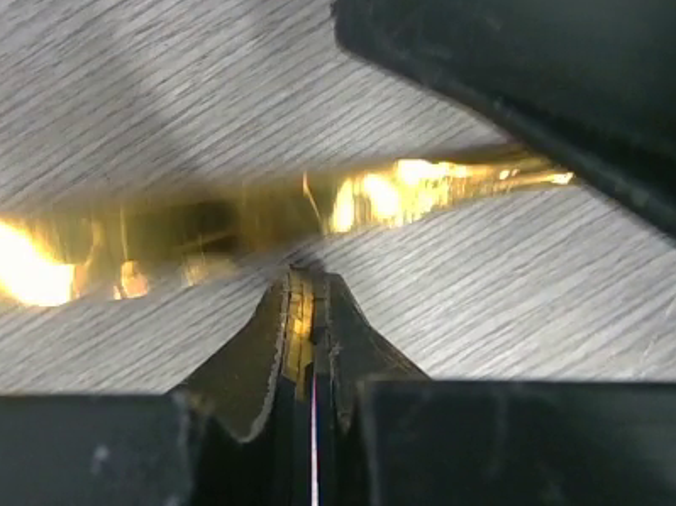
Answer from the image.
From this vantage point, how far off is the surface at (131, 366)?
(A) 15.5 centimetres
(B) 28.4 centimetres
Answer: A
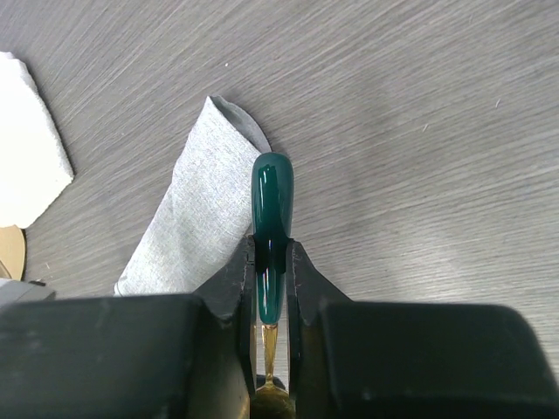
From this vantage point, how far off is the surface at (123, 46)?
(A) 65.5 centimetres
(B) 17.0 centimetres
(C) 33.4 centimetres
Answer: C
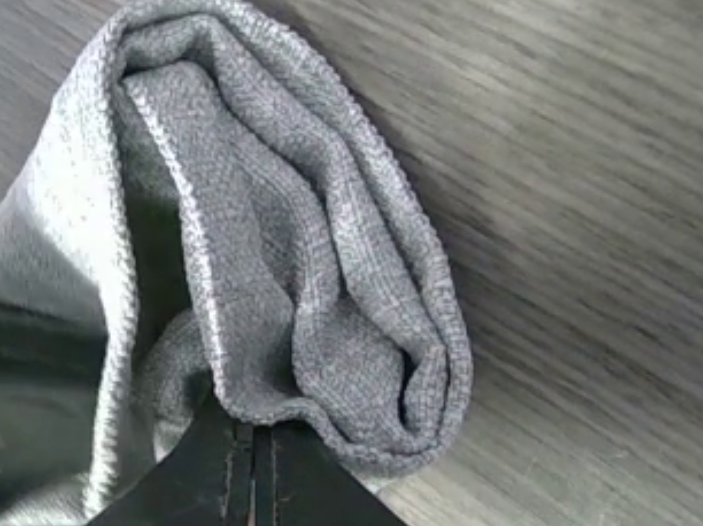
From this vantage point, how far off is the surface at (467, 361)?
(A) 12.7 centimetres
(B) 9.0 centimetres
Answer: A
